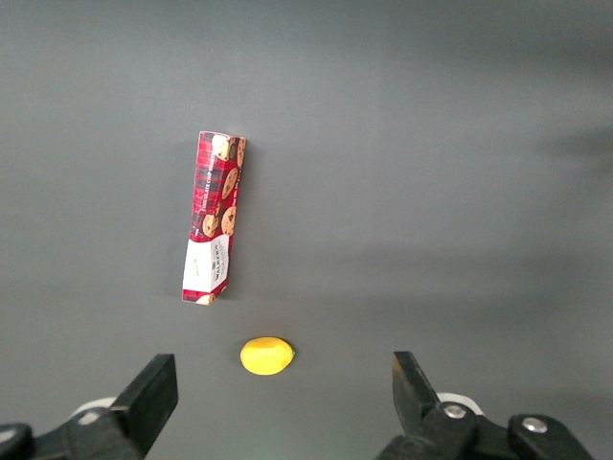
Question: Report the depth value at the point at (268, 390). Report lengths in cm. No need to be exact.
Answer: About 63 centimeters.

Question: How far is the point at (315, 20) from the point at (322, 336)? Report lengths in cm. No need to be exact.
Answer: It comes to 47 centimeters.

Question: Checking: how far is the point at (542, 185) from my camera right now? Report lengths in cm. No need to be exact.
Answer: The depth is 55 centimeters.

Question: I'd like the distance from the camera to the point at (289, 203). Report lengths in cm. No need to be exact.
Answer: Depth: 56 centimeters.

Question: depth of the point at (322, 336)
Report lengths in cm. No need to be exact.
Answer: I'd estimate 60 centimeters.

Question: What depth would a depth sensor at the camera report for the point at (381, 65)? Report lengths in cm. No need to be exact.
Answer: That's 52 centimeters.

